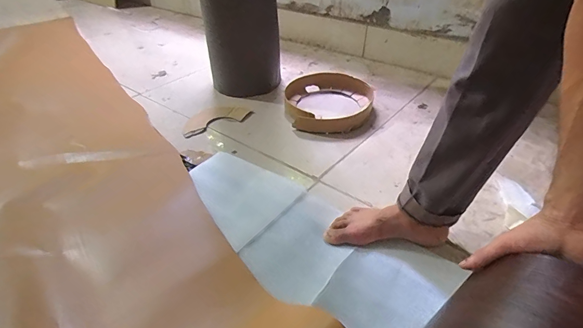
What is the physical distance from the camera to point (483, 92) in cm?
50.4

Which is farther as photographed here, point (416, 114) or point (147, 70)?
point (147, 70)

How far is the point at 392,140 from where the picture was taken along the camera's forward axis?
3.400 ft

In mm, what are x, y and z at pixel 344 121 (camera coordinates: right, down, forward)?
(163, -129, 1089)

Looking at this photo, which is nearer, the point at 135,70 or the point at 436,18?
the point at 436,18

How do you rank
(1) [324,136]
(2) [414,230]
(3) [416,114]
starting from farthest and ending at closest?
(3) [416,114], (1) [324,136], (2) [414,230]

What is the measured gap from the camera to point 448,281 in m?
0.618

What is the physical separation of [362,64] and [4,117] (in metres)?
1.319

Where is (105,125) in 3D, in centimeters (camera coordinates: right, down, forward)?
(-72.5, -15.1, 138.3)

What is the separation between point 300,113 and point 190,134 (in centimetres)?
34.1

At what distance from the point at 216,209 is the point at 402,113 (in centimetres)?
71.6

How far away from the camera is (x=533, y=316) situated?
357mm

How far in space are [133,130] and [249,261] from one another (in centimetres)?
98.8

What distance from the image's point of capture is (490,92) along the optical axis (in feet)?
1.643

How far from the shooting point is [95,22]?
6.699 ft

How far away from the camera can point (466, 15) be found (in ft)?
4.206

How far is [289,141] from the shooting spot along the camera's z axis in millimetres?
1028

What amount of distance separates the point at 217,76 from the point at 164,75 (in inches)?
11.43

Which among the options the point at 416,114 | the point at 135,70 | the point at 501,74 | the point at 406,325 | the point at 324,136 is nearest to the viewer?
the point at 501,74

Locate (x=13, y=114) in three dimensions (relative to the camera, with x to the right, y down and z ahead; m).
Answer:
(-0.922, -0.163, 1.178)

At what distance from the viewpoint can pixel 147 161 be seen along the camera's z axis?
36.99 inches

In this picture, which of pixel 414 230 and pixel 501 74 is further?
pixel 414 230

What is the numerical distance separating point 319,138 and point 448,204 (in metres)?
0.475
